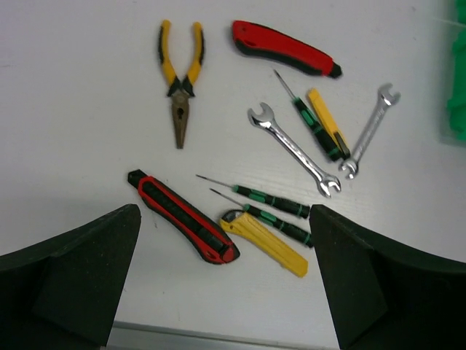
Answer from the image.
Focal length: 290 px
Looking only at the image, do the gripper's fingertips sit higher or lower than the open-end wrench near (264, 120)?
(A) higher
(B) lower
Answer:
B
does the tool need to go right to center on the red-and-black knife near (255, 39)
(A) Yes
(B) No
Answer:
A
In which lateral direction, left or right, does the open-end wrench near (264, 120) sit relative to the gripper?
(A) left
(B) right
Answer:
B
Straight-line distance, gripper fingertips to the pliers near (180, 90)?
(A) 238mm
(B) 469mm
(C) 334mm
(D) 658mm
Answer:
A
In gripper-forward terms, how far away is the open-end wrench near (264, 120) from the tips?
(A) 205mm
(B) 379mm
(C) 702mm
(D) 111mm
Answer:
A
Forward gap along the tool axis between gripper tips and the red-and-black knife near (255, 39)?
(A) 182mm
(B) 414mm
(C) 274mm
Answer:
C
